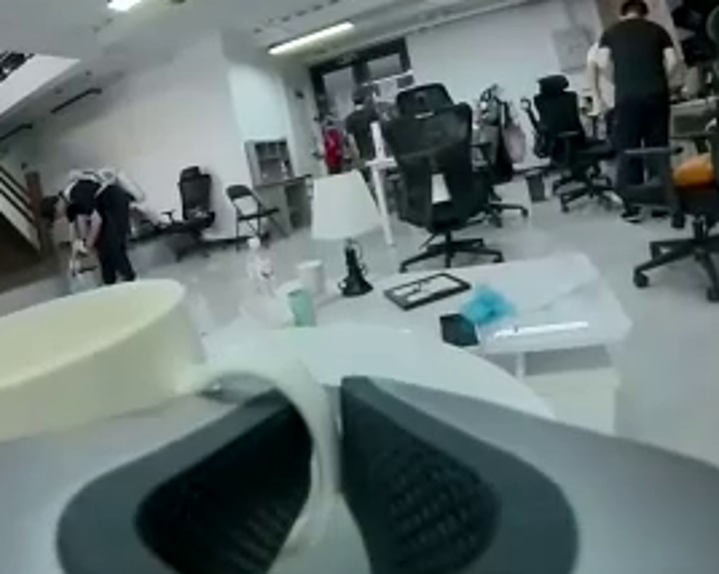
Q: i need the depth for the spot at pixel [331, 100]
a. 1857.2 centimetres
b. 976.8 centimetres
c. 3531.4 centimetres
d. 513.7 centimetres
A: d
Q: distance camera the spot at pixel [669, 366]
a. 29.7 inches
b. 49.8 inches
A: b
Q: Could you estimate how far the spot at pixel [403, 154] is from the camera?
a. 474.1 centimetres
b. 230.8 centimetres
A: b
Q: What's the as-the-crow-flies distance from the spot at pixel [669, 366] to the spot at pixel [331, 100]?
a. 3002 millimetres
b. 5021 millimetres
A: b
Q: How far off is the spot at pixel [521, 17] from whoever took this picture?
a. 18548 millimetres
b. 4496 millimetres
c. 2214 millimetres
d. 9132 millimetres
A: b
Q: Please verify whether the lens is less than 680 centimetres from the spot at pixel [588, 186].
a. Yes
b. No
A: a
